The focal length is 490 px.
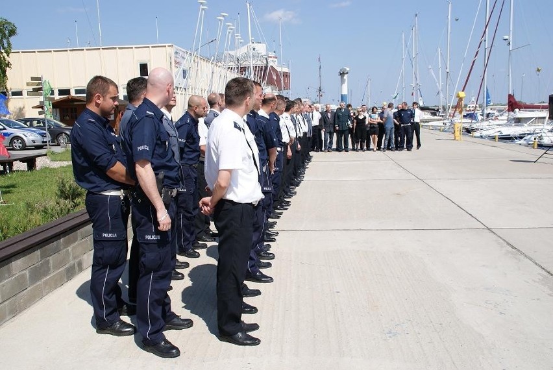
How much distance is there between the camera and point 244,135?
3.70m

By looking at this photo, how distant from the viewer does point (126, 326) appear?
3.95m

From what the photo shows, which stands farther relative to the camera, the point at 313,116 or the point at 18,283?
the point at 313,116

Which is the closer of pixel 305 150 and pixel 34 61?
pixel 305 150

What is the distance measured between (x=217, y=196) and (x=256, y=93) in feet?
5.77

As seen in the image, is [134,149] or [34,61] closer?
[134,149]

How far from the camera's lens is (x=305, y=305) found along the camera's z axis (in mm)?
4426

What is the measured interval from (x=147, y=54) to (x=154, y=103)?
123ft

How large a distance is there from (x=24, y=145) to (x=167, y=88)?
20826mm

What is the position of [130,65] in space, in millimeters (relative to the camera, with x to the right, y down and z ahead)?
(-11686, -9604, 38938)

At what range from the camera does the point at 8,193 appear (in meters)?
8.95

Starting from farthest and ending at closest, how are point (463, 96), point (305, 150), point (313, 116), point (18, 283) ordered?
1. point (463, 96)
2. point (313, 116)
3. point (305, 150)
4. point (18, 283)

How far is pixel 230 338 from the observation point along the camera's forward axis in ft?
12.2

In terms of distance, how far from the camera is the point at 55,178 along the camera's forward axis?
9.86 metres

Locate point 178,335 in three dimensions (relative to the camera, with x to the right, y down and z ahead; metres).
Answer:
(-0.79, 1.21, 3.89)

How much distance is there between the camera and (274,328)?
13.1 ft

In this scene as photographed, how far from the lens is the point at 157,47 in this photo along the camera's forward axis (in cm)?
3841

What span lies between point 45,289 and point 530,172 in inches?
449

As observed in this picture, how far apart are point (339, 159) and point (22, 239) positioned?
1325 centimetres

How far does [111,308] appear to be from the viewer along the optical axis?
13.1 feet

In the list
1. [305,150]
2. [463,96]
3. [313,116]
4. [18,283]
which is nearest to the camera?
[18,283]

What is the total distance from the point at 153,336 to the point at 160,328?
0.08 metres

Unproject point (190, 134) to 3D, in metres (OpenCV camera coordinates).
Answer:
(-1.10, -0.65, 6.19)
